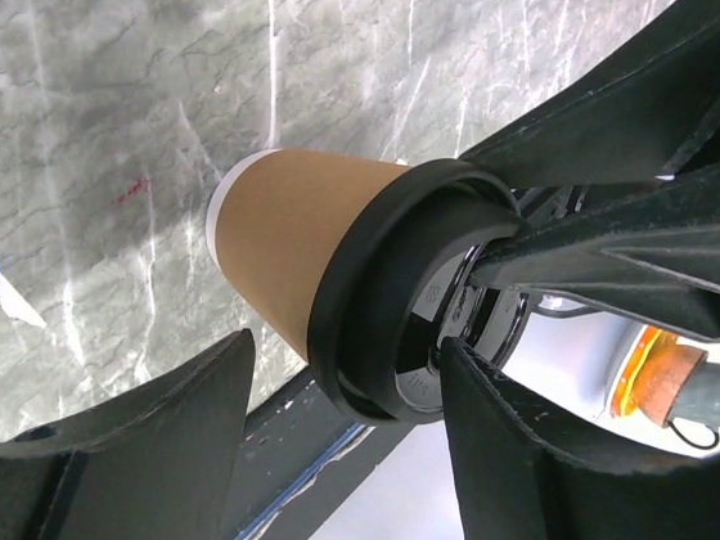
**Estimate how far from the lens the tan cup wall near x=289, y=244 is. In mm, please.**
Approximately 149 millimeters.

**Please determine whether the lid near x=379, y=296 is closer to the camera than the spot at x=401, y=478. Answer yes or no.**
yes

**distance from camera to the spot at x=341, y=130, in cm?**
Depth: 22.9 centimeters.

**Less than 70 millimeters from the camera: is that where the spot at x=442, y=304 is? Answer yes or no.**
no

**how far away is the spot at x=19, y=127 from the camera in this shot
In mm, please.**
The depth is 147 millimeters.

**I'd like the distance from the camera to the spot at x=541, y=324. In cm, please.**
Maybe 47.4 centimeters.

